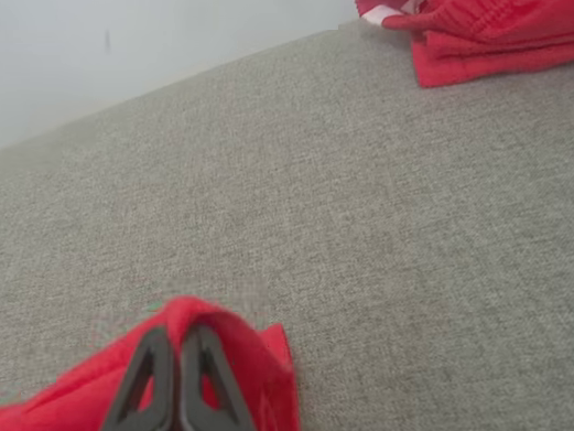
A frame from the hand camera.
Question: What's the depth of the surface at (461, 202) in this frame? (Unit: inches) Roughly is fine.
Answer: roughly 7 inches

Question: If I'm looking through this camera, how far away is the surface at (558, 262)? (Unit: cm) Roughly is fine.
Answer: roughly 16 centimetres

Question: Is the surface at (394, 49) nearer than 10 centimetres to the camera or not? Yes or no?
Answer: no

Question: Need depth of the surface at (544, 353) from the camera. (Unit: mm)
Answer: roughly 141 millimetres

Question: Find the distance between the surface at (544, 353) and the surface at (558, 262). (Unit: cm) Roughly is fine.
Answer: roughly 3 centimetres

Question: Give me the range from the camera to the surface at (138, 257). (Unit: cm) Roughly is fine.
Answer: roughly 20 centimetres

